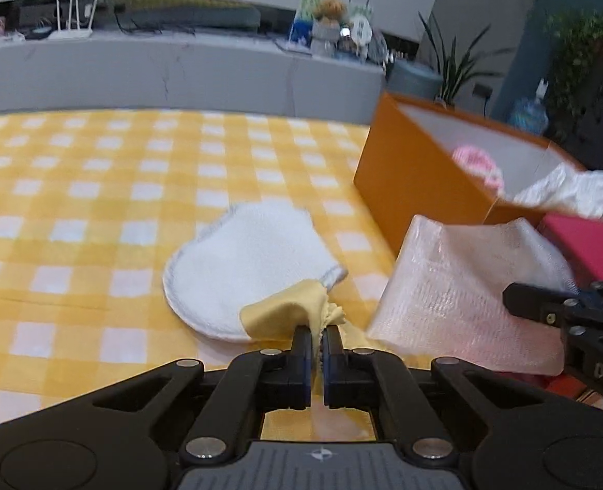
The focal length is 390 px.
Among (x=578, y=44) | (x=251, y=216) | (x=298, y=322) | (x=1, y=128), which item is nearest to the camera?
(x=298, y=322)

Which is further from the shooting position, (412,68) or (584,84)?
(584,84)

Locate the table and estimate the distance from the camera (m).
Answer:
[35, 219], 0.275 m

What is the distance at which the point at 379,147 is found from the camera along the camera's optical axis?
39.2 cm

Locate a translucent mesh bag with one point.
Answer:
(464, 301)

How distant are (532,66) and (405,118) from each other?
2.500 metres

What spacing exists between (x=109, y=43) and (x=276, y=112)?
831mm

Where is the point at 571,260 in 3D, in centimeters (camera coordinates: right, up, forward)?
(18.0, -1.0, 21.2)

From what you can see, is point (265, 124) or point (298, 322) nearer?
point (298, 322)

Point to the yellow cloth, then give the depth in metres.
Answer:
(283, 314), 0.147 metres

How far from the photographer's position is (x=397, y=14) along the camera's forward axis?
1738 mm

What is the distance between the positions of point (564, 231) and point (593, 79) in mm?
2719

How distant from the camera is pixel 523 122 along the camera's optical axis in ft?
7.022

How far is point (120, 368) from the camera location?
0.202 m

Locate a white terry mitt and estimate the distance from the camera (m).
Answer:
[242,265], 0.277 m

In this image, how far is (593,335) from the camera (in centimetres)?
11.7

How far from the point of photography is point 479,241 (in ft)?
0.659

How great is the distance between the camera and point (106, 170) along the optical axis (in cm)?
35.4

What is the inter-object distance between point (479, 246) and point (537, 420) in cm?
15.6

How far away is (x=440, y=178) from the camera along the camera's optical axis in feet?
0.955

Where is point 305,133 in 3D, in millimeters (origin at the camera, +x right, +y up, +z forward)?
(5, 159, 536)
